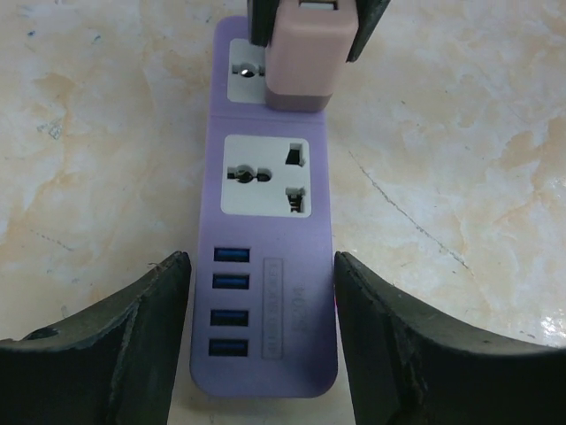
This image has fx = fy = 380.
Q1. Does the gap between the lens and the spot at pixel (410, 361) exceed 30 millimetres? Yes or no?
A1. Yes.

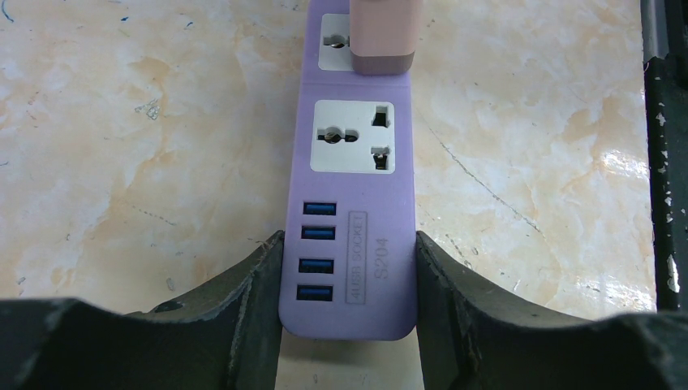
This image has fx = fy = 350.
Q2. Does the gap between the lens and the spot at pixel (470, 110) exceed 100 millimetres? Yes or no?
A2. Yes.

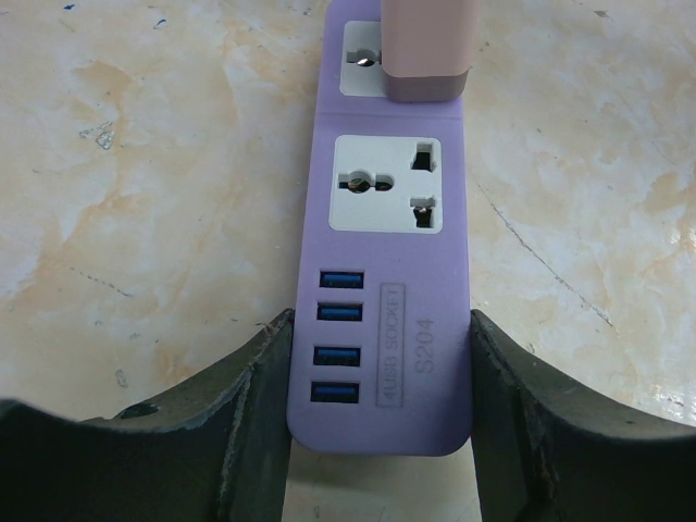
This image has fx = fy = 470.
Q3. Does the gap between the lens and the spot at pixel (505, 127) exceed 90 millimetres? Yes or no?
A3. Yes.

